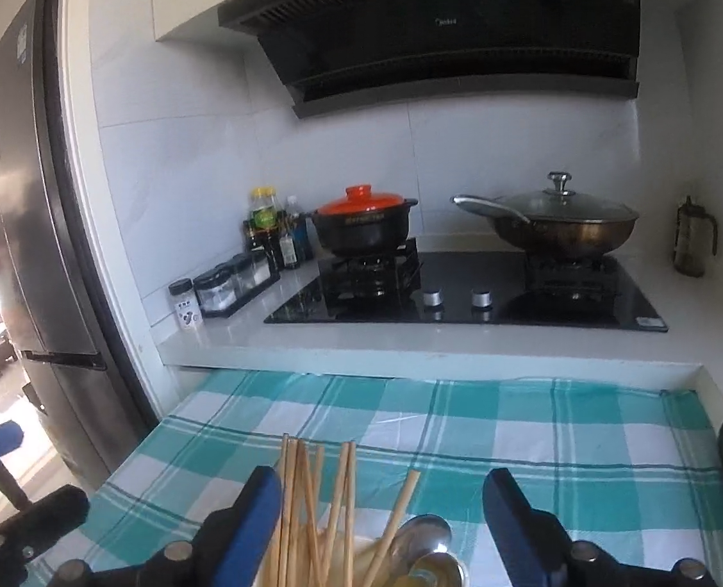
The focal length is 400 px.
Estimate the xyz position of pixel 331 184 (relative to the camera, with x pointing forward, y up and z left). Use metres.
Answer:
(1.137, 0.324, 0.091)

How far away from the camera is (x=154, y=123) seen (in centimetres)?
77.4

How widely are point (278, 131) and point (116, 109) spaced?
53.7 centimetres

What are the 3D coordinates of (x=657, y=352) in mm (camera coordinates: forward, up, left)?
(460, -67, -439)

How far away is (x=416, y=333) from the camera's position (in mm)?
635

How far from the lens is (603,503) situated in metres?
0.31

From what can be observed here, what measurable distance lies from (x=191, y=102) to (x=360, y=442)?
92.9cm

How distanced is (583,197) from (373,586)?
75.8 cm

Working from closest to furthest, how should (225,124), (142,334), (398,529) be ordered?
(398,529), (142,334), (225,124)

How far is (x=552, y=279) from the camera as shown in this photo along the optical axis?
68.8 centimetres

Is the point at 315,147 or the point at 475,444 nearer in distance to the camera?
the point at 475,444

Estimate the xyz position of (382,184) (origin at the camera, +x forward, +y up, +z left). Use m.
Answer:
(1.092, 0.313, -0.058)

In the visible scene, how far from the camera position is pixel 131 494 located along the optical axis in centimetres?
43.9

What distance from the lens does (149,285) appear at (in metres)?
0.78

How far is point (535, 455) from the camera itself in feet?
1.32

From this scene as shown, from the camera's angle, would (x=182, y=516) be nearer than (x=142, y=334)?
Yes

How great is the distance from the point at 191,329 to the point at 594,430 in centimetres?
80.4

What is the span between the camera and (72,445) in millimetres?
1255

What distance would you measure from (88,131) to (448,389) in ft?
2.73

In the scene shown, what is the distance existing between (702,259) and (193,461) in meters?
1.15

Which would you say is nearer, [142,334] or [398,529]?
[398,529]

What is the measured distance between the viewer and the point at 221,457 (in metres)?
0.50

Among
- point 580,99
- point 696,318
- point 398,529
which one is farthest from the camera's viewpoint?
point 580,99
